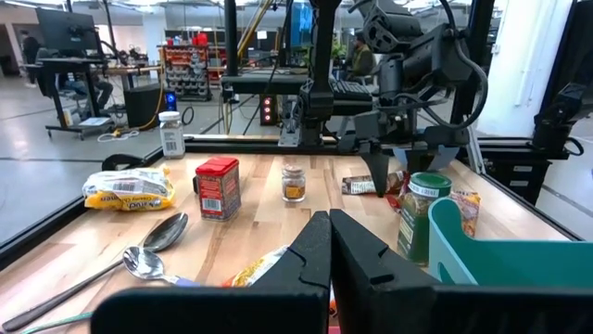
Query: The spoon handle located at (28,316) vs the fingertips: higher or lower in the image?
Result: lower
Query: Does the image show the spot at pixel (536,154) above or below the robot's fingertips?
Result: above
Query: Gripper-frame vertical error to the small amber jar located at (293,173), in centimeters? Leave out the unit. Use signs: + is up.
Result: -12.1
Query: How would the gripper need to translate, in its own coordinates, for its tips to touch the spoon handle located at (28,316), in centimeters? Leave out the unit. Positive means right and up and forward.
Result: (-27.2, -17.5, +12.4)
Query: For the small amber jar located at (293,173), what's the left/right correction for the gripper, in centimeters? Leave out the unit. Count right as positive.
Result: -2.2
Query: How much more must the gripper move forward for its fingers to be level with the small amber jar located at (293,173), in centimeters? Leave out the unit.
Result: 37.7
